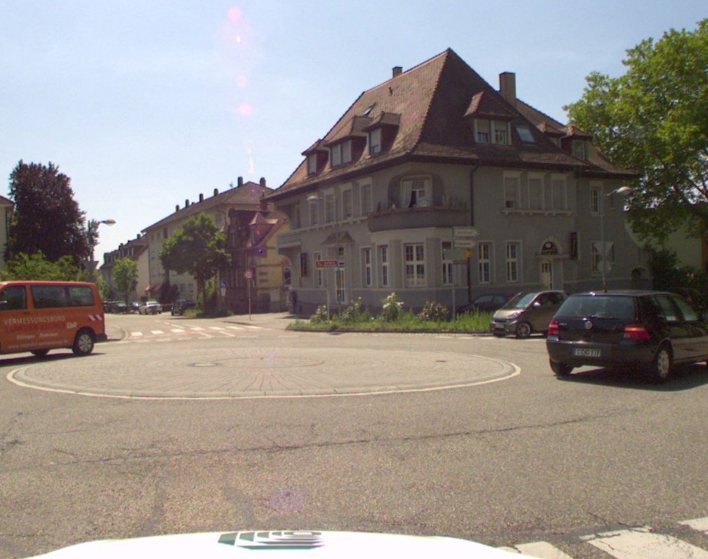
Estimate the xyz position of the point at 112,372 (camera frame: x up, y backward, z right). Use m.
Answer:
(-1.70, -11.13, -4.49)

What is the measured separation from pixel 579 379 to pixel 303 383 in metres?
4.46

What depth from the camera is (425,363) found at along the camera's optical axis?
13.1m

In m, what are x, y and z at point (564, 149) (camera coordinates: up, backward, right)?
(8.22, -43.19, 13.08)

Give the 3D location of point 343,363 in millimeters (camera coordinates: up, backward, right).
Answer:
(-1713, -13141, -298)

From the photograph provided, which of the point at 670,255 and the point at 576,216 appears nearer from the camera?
the point at 576,216

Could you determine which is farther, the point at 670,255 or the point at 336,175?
the point at 670,255

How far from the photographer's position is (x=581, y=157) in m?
38.4

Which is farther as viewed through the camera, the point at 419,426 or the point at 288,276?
the point at 288,276

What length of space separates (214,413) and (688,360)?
8.17 meters

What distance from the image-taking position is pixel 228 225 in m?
59.9

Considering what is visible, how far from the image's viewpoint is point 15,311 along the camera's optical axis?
45.0 feet

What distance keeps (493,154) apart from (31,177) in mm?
37872

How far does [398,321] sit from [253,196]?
172 ft

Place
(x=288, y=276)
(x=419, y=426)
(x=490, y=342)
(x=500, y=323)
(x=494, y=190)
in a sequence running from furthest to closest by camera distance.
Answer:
(x=288, y=276) > (x=494, y=190) > (x=500, y=323) > (x=490, y=342) > (x=419, y=426)

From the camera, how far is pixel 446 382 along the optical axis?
32.4 feet

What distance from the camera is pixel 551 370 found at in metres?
11.2

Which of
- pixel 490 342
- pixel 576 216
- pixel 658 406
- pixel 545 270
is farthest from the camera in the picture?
pixel 576 216

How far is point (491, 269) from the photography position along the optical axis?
3552 cm

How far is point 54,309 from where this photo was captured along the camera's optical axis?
14.7 meters

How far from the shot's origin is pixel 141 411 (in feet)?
24.5

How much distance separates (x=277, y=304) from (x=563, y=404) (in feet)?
137

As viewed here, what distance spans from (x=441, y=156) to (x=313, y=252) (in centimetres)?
1192
